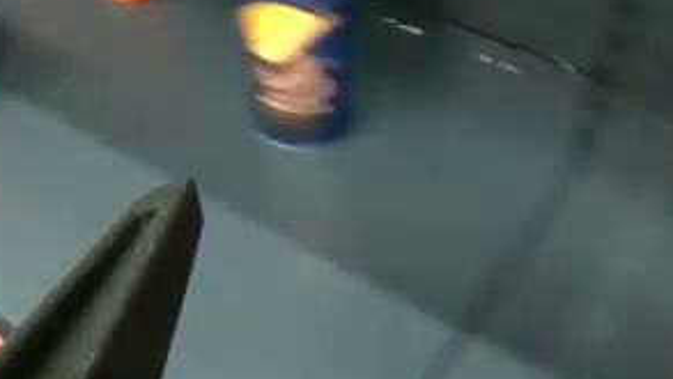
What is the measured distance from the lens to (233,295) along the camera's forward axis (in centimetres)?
41.3

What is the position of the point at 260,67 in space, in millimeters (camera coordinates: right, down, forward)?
(-41, -70, 452)

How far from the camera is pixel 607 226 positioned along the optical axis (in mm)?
438

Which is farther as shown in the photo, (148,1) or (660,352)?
(148,1)

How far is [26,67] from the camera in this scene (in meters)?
0.547

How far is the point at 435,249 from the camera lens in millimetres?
430

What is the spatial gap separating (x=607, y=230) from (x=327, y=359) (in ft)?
0.600

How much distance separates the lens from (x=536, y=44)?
1.533ft

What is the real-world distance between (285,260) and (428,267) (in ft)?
0.258

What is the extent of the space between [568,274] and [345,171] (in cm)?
14.8

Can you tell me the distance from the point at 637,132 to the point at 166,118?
29.9 centimetres

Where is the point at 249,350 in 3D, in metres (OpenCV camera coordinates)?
(-0.043, 0.081, 0.390)

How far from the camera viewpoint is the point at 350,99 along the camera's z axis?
478 mm

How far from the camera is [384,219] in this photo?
1.460ft

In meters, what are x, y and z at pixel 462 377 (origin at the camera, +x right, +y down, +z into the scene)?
(0.064, 0.094, 0.375)

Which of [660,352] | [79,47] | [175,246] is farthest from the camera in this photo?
[79,47]

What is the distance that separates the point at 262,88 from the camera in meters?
0.463

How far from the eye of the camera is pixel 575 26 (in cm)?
44.3

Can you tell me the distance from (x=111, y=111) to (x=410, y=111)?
19.0 cm

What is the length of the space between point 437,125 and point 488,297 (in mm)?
136

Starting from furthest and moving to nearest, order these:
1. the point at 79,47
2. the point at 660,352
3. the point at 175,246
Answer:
the point at 79,47 → the point at 660,352 → the point at 175,246

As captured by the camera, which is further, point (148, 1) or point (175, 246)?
point (148, 1)

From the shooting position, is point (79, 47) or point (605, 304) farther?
point (79, 47)
